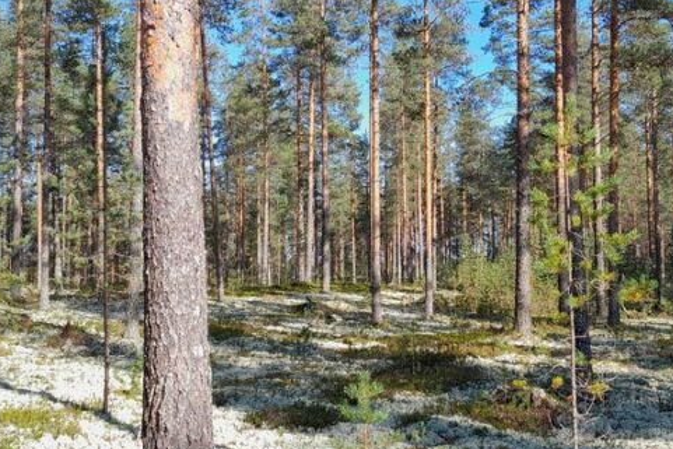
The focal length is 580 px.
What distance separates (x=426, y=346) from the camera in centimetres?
1621

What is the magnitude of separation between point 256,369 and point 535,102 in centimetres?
2147

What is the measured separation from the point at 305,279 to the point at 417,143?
16.5 m

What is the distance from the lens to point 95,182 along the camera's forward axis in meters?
11.5

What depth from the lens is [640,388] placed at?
447 inches

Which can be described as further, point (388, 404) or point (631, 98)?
point (631, 98)

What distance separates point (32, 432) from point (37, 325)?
12.2 m

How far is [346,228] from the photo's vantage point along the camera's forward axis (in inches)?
2702

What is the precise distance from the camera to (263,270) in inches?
1750

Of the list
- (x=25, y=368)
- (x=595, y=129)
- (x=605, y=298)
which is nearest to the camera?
(x=595, y=129)

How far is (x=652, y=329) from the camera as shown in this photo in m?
20.4

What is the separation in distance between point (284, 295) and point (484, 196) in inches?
1186

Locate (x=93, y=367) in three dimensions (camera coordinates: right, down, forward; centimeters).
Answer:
(-603, 357, 1475)

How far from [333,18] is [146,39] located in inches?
1083

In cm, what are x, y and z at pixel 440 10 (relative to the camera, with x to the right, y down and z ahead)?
(397, -813, 2204)

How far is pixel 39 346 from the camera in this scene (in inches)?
687

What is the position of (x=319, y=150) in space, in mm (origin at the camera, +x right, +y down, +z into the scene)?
(-1315, -6110, 48326)

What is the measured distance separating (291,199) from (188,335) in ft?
195

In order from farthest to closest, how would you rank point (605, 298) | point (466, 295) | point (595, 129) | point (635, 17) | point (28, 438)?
point (466, 295) > point (605, 298) > point (635, 17) > point (28, 438) > point (595, 129)

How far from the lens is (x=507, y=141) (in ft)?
129

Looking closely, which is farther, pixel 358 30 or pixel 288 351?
pixel 358 30

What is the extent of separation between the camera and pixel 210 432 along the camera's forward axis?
19.2 ft

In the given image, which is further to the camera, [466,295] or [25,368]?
[466,295]
